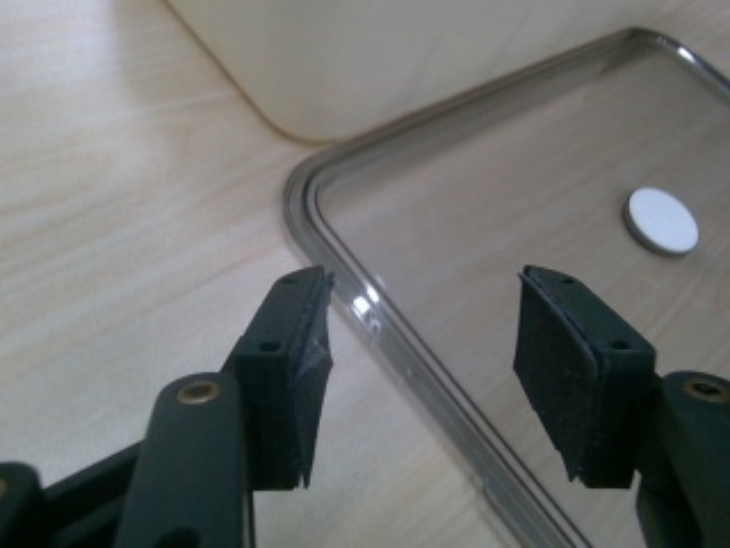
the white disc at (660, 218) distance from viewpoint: 0.227 m
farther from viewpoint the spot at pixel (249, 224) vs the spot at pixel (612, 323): The spot at pixel (249, 224)
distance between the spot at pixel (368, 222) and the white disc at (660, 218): 0.141 m
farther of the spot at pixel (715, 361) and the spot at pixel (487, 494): The spot at pixel (715, 361)
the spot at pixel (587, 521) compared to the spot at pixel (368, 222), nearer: The spot at pixel (587, 521)
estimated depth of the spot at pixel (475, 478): 0.154 m
